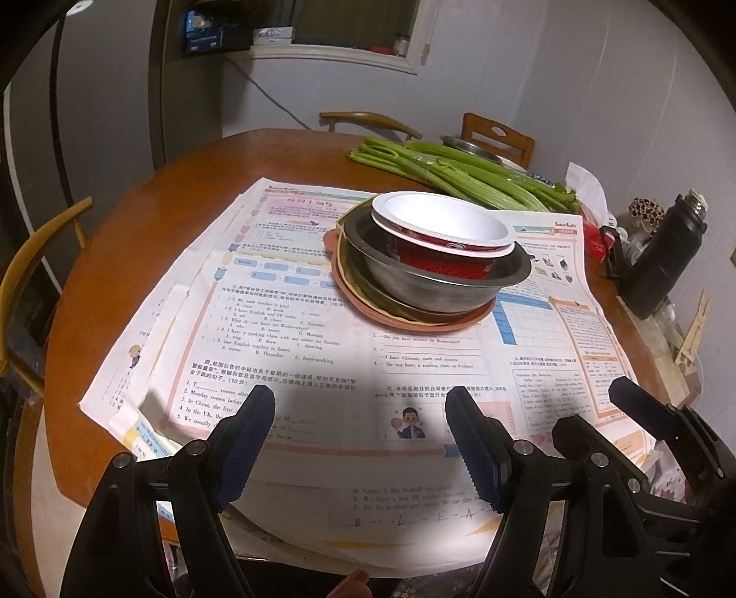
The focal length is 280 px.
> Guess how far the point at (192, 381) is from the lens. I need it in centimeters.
16.8 cm.
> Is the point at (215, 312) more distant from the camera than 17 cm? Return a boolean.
True
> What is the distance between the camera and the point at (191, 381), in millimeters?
168 mm.
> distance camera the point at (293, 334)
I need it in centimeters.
21.1 cm.
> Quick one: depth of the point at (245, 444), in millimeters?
80 mm.
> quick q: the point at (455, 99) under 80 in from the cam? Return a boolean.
True
